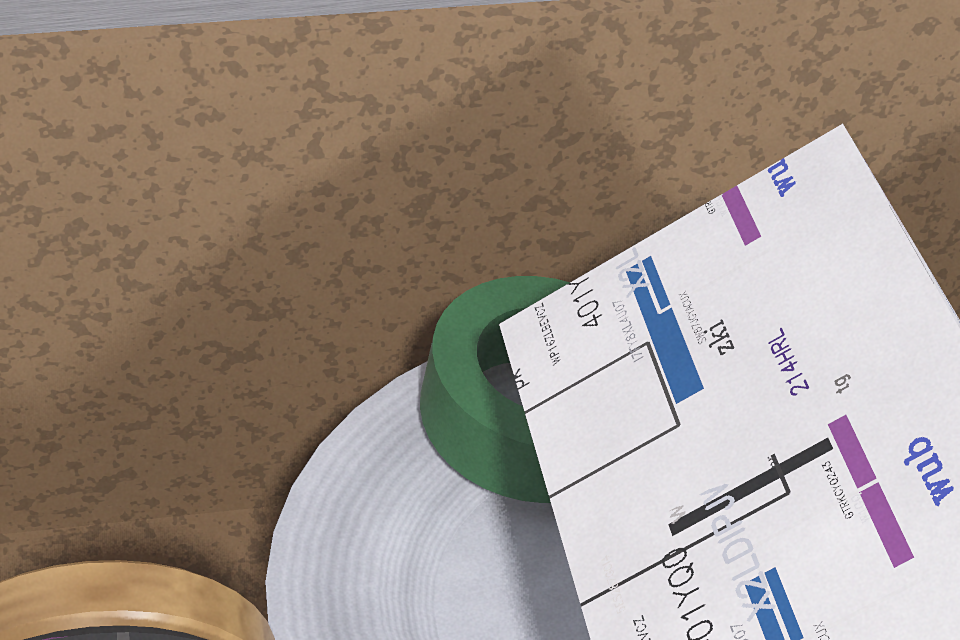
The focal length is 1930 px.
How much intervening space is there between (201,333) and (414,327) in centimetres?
5.6

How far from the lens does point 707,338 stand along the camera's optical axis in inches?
13.74

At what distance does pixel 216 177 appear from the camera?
463mm

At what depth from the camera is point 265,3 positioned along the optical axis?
720 mm

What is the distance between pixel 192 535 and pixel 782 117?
0.664 ft

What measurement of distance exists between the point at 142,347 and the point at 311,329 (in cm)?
4.4

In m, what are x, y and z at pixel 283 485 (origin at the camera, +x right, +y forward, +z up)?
(-0.056, 0.549, -0.047)

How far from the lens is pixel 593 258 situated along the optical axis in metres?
0.506

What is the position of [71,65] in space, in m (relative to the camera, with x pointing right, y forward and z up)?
(-0.092, 0.433, 0.057)

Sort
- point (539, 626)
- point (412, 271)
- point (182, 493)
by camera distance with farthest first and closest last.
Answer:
point (182, 493), point (412, 271), point (539, 626)

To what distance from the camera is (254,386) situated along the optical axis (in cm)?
51.7

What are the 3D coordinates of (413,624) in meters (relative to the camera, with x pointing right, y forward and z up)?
(-0.014, 0.409, -0.065)

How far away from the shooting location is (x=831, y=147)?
363 millimetres

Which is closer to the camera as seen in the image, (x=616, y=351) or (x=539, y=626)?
(x=616, y=351)

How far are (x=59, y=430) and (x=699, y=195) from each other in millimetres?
181

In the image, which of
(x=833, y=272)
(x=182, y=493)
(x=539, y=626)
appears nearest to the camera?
(x=833, y=272)

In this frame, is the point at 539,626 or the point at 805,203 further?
the point at 539,626

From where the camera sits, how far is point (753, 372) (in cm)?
33.8

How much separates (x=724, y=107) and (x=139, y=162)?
143 millimetres

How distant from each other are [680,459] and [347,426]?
12.7 centimetres

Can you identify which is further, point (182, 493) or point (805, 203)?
point (182, 493)

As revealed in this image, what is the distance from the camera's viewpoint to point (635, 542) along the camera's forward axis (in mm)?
328

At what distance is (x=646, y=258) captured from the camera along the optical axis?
0.371 meters
